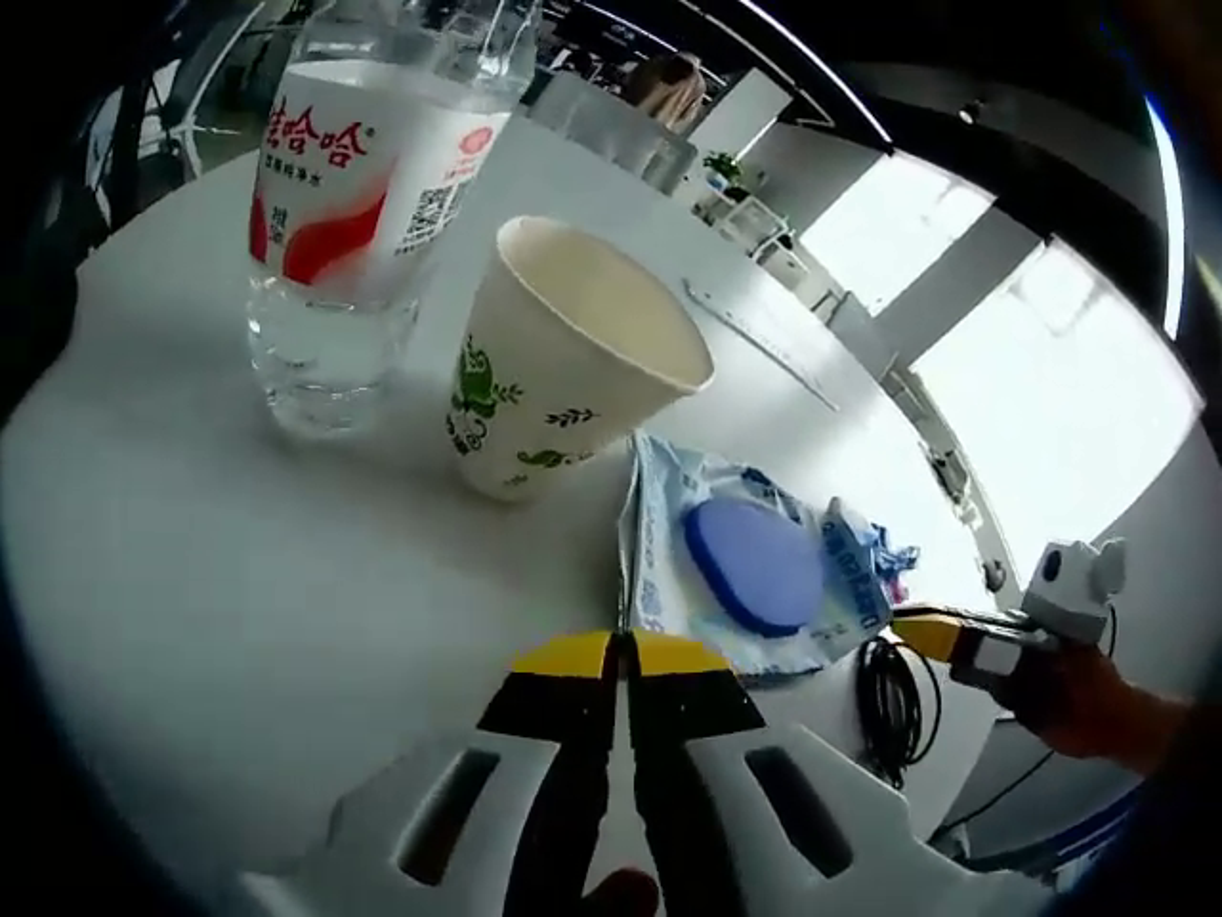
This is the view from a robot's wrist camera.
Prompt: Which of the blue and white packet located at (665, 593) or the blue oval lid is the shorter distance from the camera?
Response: the blue and white packet

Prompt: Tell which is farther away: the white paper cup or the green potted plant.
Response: the green potted plant

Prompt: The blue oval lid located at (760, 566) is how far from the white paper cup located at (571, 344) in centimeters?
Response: 14.8 cm

